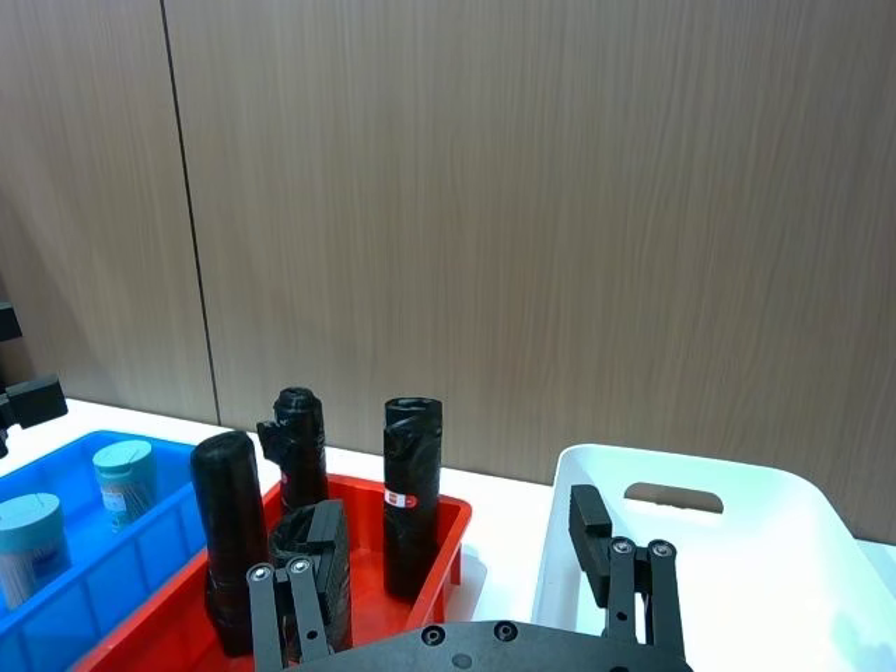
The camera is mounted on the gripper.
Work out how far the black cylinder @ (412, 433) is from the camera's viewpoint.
Its depth is about 414 mm.
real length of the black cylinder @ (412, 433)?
Roughly 163 mm.
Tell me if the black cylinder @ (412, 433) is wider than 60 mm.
No
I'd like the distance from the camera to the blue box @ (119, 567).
About 417 mm.
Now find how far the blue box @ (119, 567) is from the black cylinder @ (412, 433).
Roughly 247 mm.
